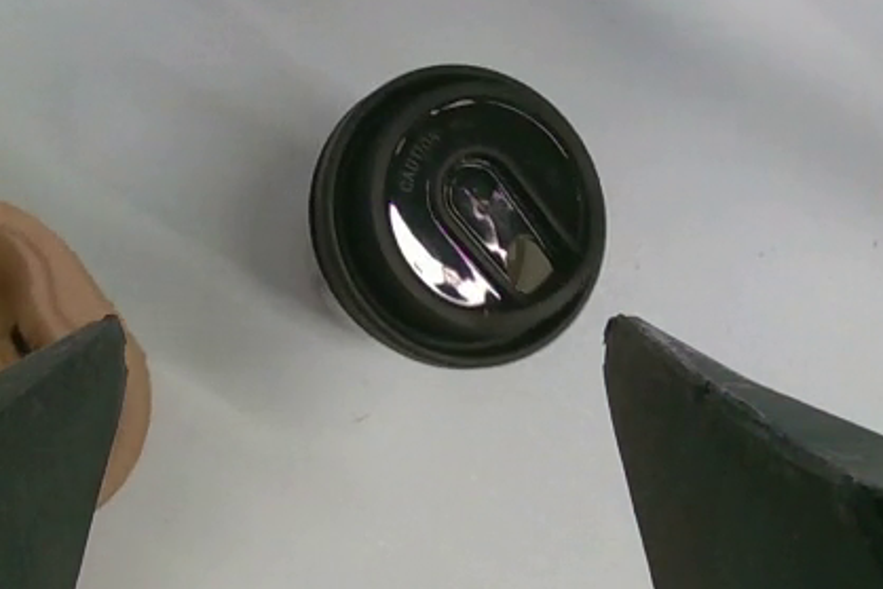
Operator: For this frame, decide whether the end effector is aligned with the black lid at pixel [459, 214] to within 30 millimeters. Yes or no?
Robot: No.
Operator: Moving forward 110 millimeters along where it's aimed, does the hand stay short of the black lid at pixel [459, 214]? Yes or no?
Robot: No.
